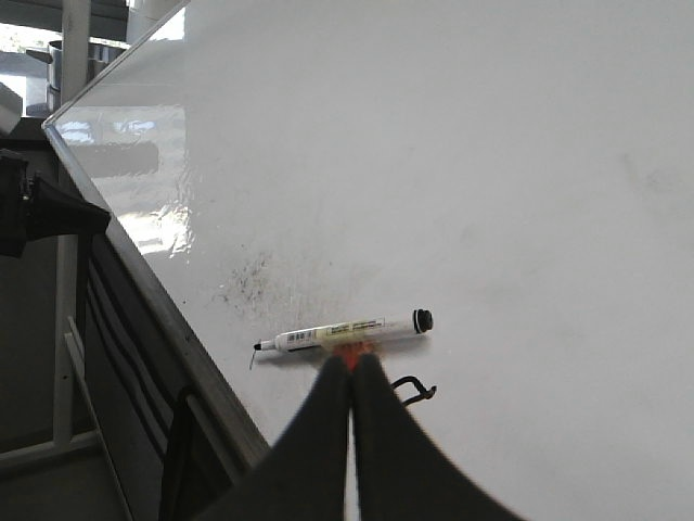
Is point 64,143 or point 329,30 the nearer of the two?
point 329,30

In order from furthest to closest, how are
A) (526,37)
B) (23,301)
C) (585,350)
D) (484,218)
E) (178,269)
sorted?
(23,301), (178,269), (526,37), (484,218), (585,350)

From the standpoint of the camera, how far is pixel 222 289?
0.472 m

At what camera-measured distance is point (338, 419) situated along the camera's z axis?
8.6cm

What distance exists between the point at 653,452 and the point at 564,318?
0.082 meters

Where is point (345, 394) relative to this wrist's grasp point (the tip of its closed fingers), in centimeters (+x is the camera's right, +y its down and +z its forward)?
(-0.2, -0.6, -2.3)

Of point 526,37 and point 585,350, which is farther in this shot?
point 526,37

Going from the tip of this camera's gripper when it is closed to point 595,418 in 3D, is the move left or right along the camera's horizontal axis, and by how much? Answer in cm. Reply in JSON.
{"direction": "right", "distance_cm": 12.6}

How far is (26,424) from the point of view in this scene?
1.140 metres

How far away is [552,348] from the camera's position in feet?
1.011

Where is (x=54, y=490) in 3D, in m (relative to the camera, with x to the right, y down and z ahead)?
(-0.635, 0.516, 1.146)

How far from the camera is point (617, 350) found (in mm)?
291

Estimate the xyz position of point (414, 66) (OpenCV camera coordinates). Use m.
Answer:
(0.061, -0.174, 0.510)

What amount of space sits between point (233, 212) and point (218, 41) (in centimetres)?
34.7

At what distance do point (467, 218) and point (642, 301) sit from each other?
0.422 feet

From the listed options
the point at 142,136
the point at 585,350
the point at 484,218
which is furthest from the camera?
the point at 142,136

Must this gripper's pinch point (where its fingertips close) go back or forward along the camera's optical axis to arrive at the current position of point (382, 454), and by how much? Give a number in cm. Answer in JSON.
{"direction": "back", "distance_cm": 4.0}

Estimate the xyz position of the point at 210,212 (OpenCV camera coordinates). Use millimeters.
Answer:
(-144, -38, 546)

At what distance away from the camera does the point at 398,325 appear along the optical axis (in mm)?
347

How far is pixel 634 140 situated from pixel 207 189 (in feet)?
1.329

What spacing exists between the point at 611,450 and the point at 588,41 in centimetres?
31.1

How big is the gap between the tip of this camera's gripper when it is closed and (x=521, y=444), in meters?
0.207

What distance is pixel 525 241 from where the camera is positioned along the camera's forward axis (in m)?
0.355

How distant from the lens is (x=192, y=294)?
0.486m

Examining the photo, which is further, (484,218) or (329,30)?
(329,30)

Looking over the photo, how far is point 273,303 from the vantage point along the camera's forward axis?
435 millimetres

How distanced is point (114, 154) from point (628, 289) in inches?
25.48
